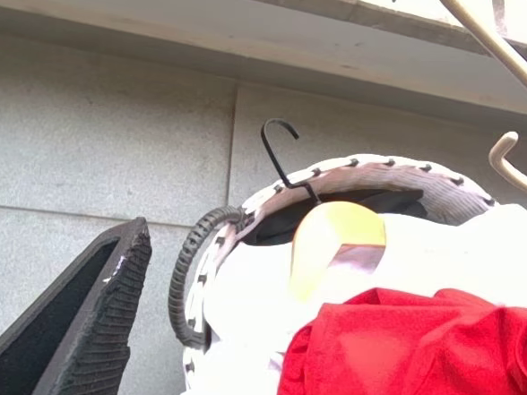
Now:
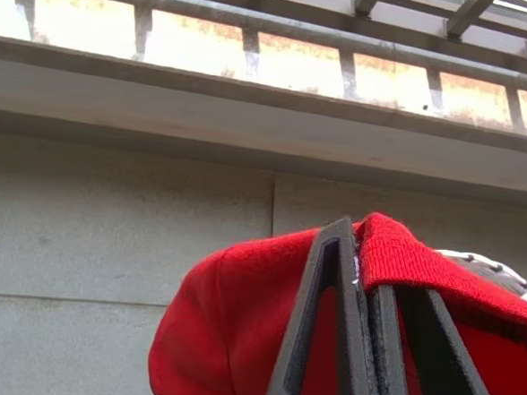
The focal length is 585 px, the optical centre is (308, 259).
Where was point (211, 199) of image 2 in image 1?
[165, 105]
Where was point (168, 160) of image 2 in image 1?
[118, 60]
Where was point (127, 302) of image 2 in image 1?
[68, 212]
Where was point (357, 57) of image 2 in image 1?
out of view
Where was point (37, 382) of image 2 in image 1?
out of view
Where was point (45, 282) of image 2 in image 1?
out of view
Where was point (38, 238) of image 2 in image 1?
out of view
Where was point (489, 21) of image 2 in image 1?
out of view
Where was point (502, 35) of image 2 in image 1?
out of view
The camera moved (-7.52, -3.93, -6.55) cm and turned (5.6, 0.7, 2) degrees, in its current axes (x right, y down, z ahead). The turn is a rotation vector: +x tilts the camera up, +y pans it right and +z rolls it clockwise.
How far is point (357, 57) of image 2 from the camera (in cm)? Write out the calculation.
Same point in image 1: out of view, so can't triangulate
Depth by eye ~ 80.0 cm
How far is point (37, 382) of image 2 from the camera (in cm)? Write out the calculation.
Same point in image 1: out of view, so can't triangulate
Depth by eye ~ 81.7 cm
